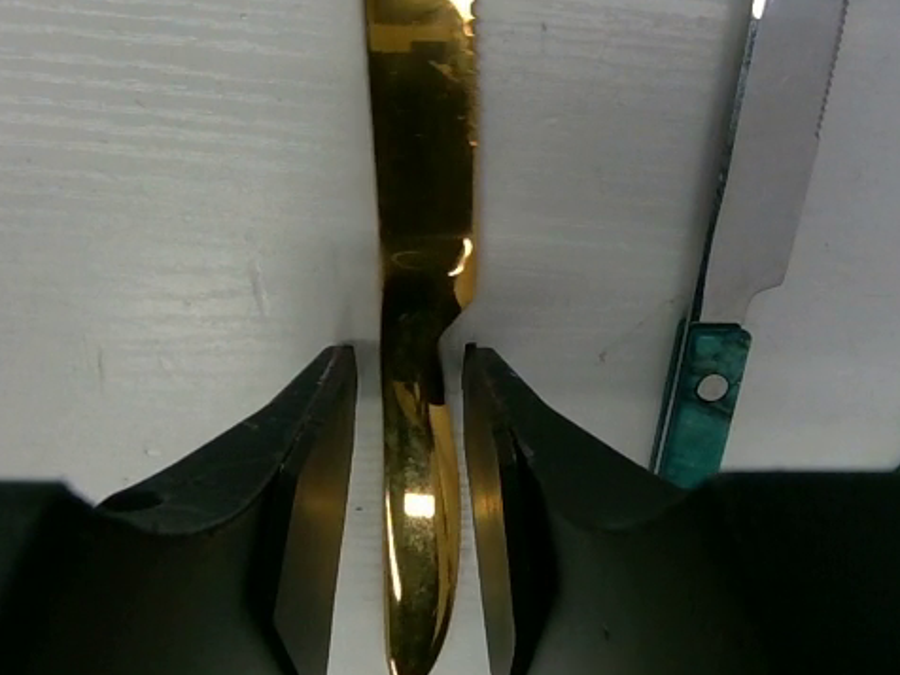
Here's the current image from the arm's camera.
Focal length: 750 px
Operator: which way do i move the gripper sideways to line up with the teal-handled knife at (x=779, y=91)? Format: JSON
Robot: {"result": "right"}
Operator: The teal-handled knife at (x=779, y=91) stays put; if you carried the gold knife at (x=420, y=150) there, would you move it right or left across the image? Format: JSON
Robot: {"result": "right"}
